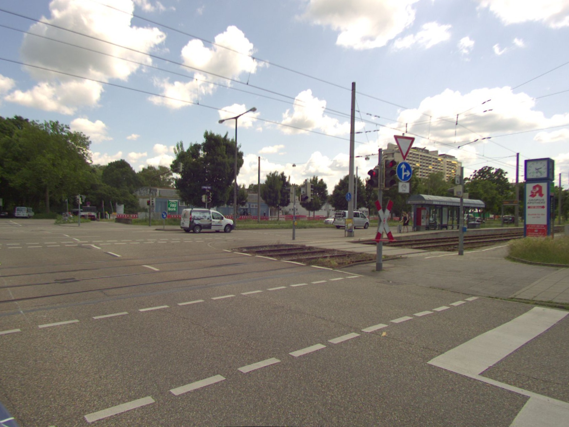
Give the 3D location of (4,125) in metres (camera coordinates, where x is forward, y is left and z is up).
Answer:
(62.44, 52.07, 16.00)

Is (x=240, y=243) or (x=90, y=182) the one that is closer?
(x=240, y=243)

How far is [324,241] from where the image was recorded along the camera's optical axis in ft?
66.1

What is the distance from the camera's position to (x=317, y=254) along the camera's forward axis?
13.8 m

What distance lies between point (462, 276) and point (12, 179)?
69.8m

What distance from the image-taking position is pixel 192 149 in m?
47.5

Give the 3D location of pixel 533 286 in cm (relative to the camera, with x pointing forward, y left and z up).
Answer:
(807, -536, -152)

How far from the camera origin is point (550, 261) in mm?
11332

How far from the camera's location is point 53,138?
199 feet

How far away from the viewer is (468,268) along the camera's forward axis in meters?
10.4

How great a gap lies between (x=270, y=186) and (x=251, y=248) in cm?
4008

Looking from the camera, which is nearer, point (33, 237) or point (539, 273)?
point (539, 273)

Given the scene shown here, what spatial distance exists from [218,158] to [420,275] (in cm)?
3600

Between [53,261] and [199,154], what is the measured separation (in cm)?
3957

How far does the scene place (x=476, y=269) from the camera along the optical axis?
10.1 metres

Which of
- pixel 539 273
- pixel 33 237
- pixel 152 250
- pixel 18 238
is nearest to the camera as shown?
pixel 539 273

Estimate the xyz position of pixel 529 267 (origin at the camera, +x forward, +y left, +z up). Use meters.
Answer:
(10.35, -6.76, -1.45)

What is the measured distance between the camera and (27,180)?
5786cm

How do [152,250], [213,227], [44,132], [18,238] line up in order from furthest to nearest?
[44,132], [213,227], [18,238], [152,250]

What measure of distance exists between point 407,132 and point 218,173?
3464 cm

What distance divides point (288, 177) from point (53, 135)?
43.8m

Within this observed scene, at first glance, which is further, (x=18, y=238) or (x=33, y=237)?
(x=33, y=237)

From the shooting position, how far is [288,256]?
47.2 ft
